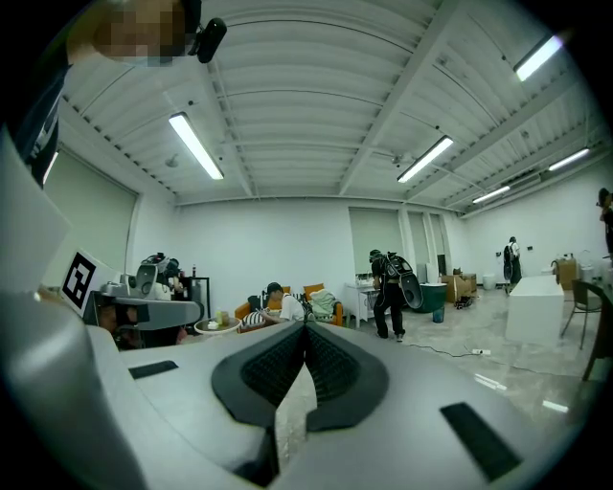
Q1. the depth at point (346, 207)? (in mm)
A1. About 3114 mm from the camera.

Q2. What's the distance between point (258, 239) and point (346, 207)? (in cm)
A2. approx 201.3 cm

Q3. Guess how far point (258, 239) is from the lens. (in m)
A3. I'd estimate 2.780 m.

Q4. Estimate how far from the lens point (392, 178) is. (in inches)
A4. Its depth is about 102.6 in.

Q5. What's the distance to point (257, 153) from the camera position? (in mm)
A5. Roughly 1892 mm from the viewpoint.

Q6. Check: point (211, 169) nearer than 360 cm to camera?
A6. Yes.

